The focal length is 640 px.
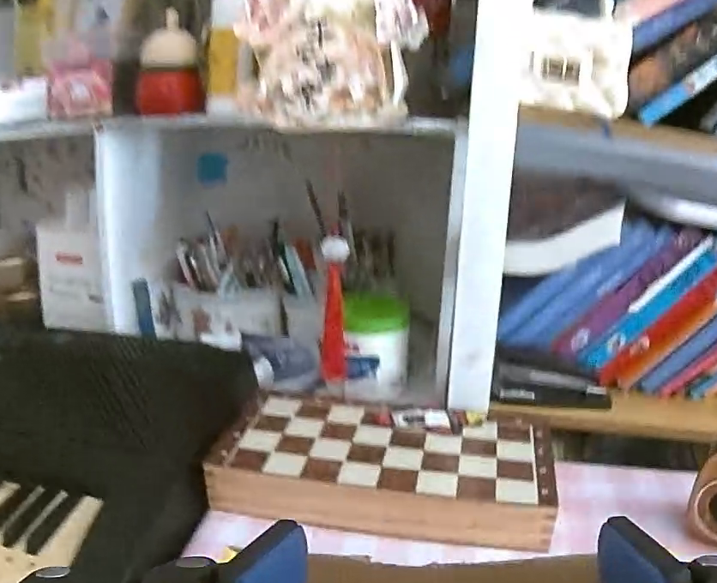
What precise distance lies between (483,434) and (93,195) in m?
0.561

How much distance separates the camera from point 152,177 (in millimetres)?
777

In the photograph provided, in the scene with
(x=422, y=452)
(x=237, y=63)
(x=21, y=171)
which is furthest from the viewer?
(x=21, y=171)

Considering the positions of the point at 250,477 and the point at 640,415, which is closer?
the point at 250,477

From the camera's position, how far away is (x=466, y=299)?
57.1 cm

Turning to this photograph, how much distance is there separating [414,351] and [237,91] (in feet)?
1.230

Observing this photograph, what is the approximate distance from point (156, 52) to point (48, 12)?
16.50 inches

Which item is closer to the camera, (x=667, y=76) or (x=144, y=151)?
(x=667, y=76)

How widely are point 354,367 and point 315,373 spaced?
0.080 metres

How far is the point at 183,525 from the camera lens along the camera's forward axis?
480mm

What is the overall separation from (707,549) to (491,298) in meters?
0.297

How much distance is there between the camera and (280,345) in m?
0.766

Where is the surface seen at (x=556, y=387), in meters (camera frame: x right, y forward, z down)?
(0.202, 0.629, 0.096)

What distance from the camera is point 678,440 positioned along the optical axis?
60.3 cm

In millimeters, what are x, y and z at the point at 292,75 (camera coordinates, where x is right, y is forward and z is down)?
(-61, 532, -187)

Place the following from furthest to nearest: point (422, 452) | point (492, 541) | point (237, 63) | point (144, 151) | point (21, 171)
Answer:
1. point (21, 171)
2. point (144, 151)
3. point (237, 63)
4. point (422, 452)
5. point (492, 541)

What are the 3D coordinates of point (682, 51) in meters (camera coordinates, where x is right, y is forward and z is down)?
(0.298, 0.529, -0.242)

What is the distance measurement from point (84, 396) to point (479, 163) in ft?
1.410

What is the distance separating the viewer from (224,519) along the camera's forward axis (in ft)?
1.651

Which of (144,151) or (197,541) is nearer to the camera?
(197,541)

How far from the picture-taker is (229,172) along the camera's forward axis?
0.891 m

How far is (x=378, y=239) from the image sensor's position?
81.5 cm

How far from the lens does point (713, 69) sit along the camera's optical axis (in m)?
0.515
